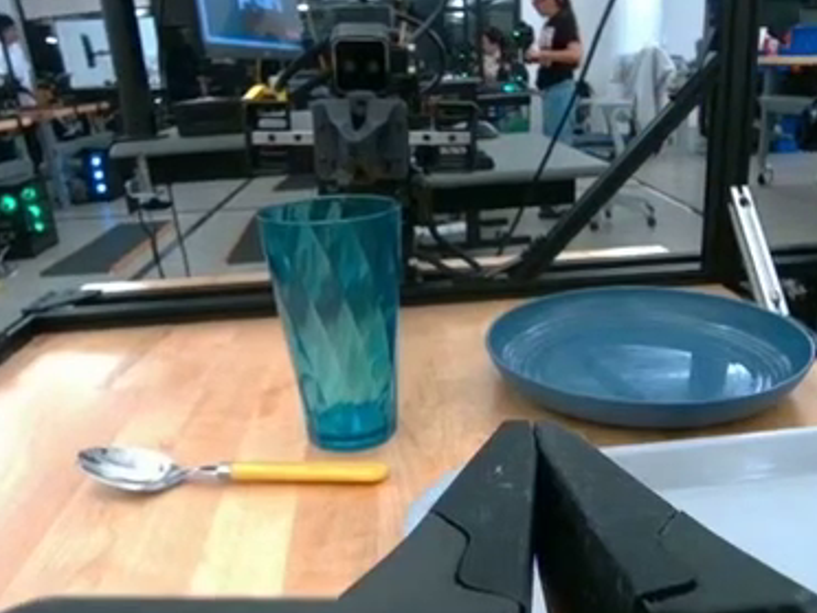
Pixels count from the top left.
<question>If the gripper swept sideways toward the spoon at (137, 469), which of its sides, right or left, would the gripper reach last, as seen from the camera?</question>
<answer>Left</answer>
<question>If a hand at the photo's centre retreats from the spoon at (137, 469), does it go right or left?</question>
<answer>Right</answer>
